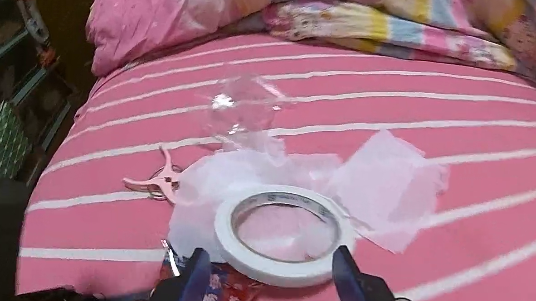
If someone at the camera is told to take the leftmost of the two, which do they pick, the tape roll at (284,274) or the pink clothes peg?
the pink clothes peg

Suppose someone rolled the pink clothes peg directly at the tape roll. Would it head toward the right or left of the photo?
right

